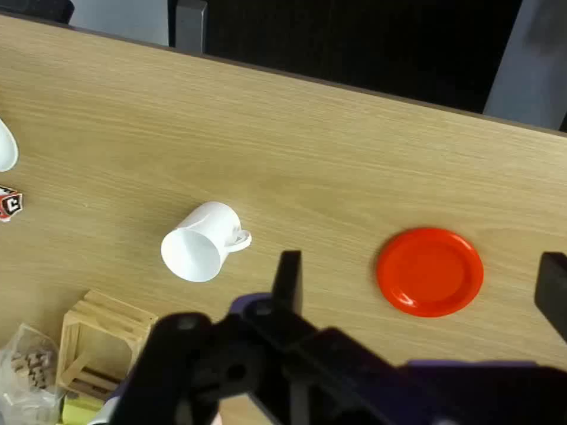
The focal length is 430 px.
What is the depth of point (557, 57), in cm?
94.8
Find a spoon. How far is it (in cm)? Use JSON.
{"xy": [2, 151], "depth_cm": 54.8}
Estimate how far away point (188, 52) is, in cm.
48.5
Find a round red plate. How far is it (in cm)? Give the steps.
Location: (429, 269)
Opposite edges: (377, 272), (482, 272)
Size in the image = 482 - 377 = 105 px
Physical size: about 13.3 cm
Depth = focal length * physical size / size in the image = 430 * 13.3 / 105 = 54.5 cm
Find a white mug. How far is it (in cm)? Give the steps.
Location: (209, 235)
Opposite edges: (173, 271), (236, 214)
Size in the image = sqrt((236 - 173)^2 + (271 - 214)^2) = 85 px
Physical size: about 10.2 cm
Depth = focal length * physical size / size in the image = 430 * 10.2 / 85 = 51.6 cm
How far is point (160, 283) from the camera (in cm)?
62.7
